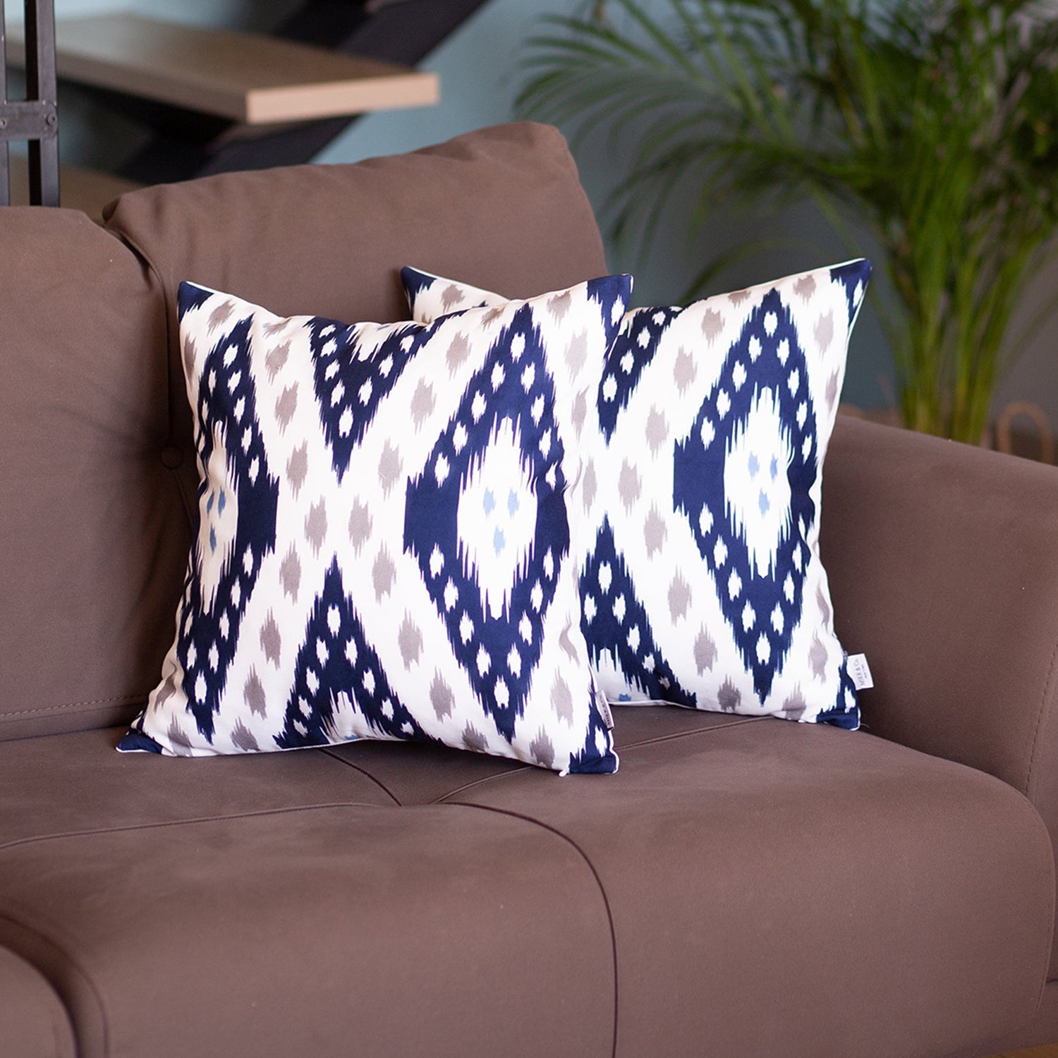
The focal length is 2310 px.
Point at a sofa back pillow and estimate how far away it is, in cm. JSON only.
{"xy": [372, 228], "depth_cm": 254.8}
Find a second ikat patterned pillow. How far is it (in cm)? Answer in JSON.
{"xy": [711, 495], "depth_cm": 233.1}
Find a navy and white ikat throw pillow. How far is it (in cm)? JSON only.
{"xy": [386, 534], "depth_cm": 219.0}
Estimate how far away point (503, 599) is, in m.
2.19
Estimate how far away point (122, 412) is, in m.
2.43
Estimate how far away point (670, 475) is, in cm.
233.2
